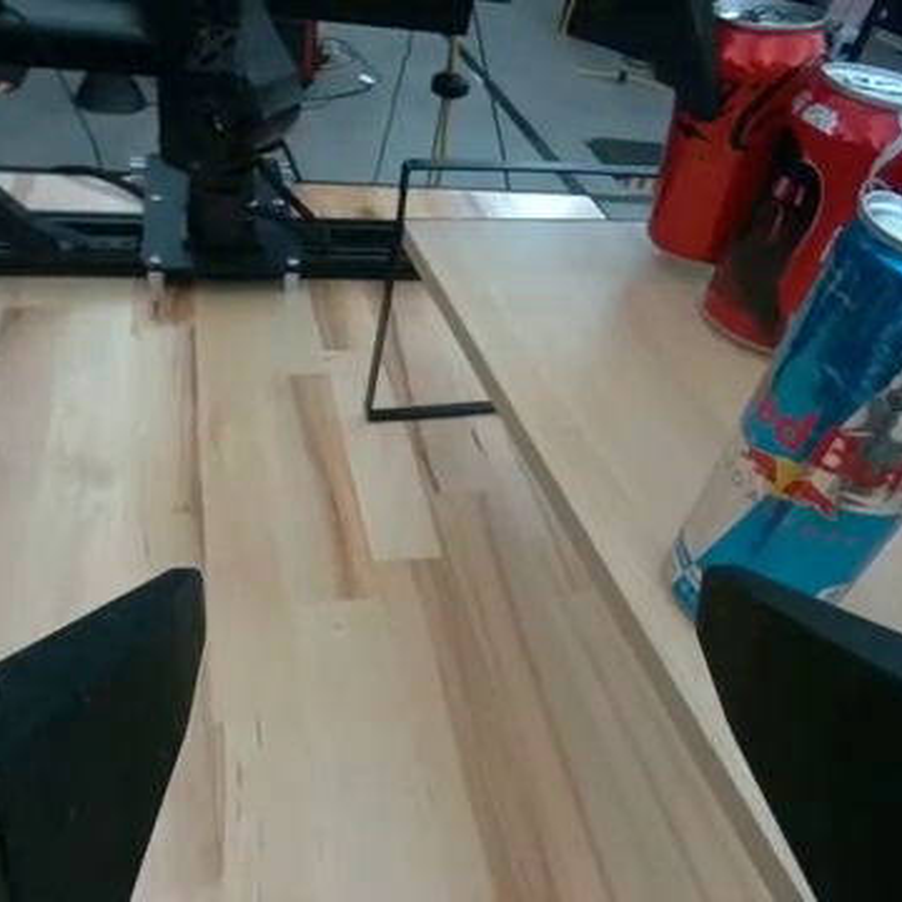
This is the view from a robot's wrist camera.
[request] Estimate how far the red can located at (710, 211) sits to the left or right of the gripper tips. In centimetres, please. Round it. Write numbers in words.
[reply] Right: sixteen centimetres
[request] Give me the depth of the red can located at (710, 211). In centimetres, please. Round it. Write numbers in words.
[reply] Forty-three centimetres
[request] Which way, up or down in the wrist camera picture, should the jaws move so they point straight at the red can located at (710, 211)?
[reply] Up
